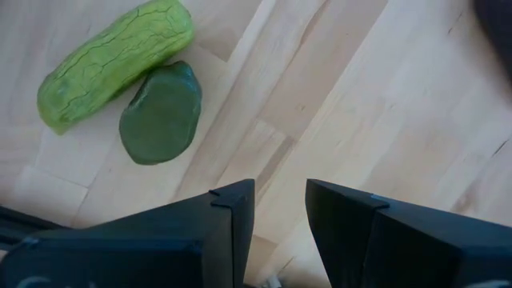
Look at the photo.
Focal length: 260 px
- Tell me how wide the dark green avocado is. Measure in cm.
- I'd put it at 4.6 cm.
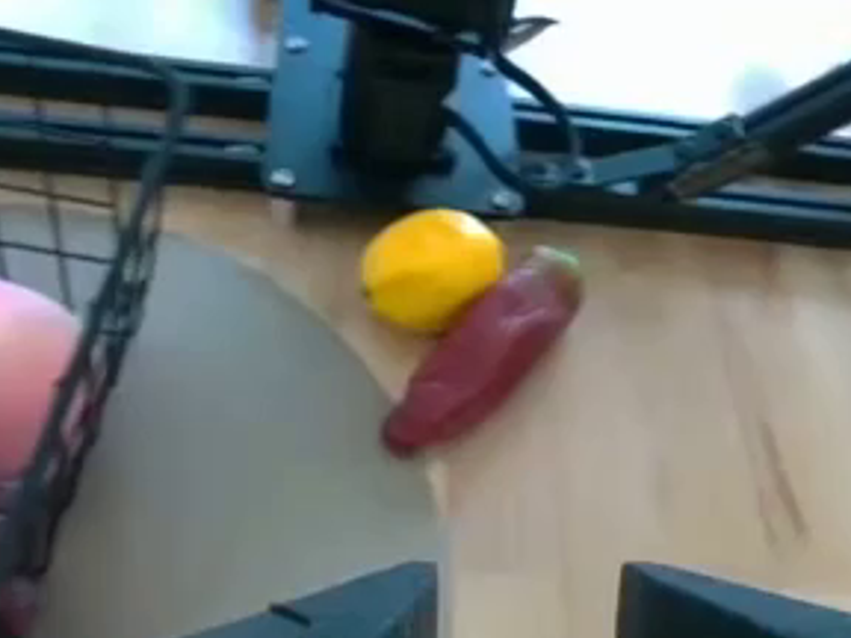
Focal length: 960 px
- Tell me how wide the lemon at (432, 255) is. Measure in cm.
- I'd put it at 6.1 cm.
